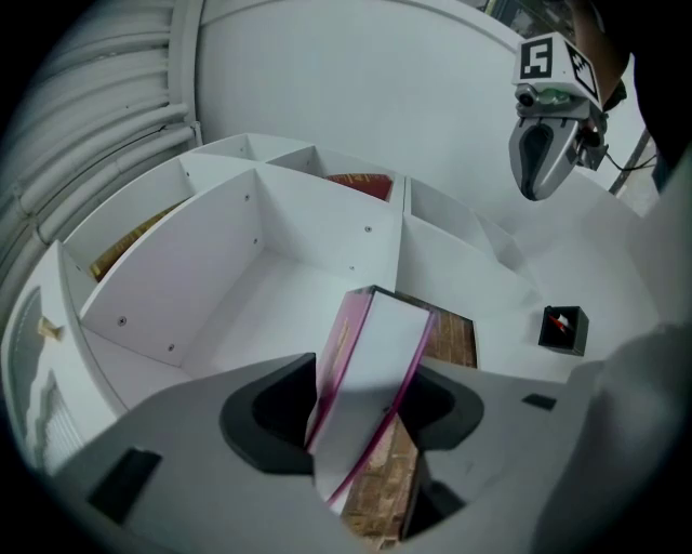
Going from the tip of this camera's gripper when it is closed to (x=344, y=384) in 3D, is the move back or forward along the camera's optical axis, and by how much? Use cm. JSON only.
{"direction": "back", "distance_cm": 4.9}

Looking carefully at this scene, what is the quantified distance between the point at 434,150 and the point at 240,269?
2.753 feet

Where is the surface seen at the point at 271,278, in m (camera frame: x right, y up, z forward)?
(-0.208, -0.010, 0.409)

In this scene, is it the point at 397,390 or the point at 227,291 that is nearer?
the point at 397,390

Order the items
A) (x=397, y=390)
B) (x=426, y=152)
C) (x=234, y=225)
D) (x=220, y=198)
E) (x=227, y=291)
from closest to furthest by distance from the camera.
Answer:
(x=397, y=390)
(x=220, y=198)
(x=234, y=225)
(x=227, y=291)
(x=426, y=152)

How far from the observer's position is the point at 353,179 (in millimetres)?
383

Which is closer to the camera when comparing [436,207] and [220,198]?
[220,198]

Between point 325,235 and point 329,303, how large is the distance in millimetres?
169

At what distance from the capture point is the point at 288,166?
38.4 cm

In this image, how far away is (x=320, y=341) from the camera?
347 mm

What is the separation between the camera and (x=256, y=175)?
291 mm

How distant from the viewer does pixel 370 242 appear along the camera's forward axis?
0.352 m

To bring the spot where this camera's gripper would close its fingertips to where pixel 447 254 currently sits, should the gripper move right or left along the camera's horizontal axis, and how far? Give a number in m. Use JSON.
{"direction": "right", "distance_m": 0.206}

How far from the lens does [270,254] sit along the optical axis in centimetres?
45.1

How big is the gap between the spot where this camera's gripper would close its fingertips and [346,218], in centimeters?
27.3

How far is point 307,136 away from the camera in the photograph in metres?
0.650

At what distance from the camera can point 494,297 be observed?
37.9 cm

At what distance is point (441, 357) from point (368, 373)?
0.548 metres

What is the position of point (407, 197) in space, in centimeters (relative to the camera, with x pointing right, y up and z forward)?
(13.3, 18.2, 35.3)

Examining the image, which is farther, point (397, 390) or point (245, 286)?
point (245, 286)

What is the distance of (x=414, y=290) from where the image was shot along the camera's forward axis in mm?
452

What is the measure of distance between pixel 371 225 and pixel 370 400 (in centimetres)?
30.6

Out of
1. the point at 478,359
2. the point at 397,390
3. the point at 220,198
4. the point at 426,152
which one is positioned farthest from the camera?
the point at 426,152

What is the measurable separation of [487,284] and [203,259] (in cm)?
64.5

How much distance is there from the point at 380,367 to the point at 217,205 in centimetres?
34.6

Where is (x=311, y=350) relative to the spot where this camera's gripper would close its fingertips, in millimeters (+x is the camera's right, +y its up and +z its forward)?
(-91, -110, 221)

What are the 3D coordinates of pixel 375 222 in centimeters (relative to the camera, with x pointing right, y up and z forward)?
(5.0, 10.4, 31.4)
